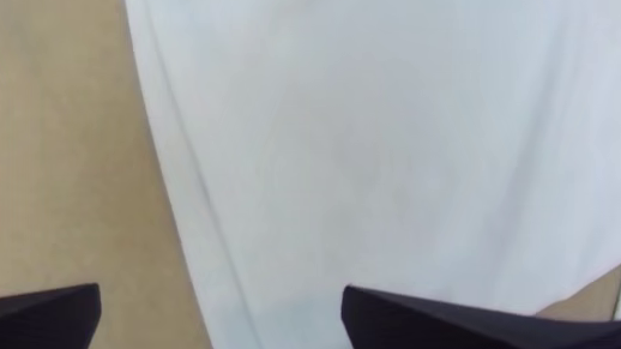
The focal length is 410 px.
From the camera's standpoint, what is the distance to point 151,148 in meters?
0.17

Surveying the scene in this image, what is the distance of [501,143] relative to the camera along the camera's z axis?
0.23m

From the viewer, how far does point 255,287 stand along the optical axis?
0.18 m

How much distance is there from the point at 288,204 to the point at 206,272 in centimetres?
4.8

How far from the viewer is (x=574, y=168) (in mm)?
250

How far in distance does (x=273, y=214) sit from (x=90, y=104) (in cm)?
9.6

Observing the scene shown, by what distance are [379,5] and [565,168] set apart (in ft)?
0.55

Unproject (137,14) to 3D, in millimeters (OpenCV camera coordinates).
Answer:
(-75, -73, 164)

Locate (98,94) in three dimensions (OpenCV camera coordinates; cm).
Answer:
(-9.1, -3.6, 16.1)

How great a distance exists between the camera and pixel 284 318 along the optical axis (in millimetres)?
189

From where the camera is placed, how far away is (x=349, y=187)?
0.20 metres

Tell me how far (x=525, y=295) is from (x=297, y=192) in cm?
17.2

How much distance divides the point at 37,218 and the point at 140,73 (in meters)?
0.08

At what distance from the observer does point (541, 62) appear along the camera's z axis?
236mm

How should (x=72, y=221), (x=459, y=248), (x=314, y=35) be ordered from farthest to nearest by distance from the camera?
(x=459, y=248), (x=314, y=35), (x=72, y=221)

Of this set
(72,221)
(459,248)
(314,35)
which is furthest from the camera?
(459,248)

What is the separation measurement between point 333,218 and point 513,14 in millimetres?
173

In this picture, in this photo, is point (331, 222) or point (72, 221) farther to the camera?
point (331, 222)

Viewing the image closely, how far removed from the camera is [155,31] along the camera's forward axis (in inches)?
6.58

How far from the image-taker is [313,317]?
0.635ft

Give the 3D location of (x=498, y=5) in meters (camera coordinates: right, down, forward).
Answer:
(0.121, -0.102, 0.222)

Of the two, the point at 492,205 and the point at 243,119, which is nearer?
the point at 243,119

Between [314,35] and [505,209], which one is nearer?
[314,35]
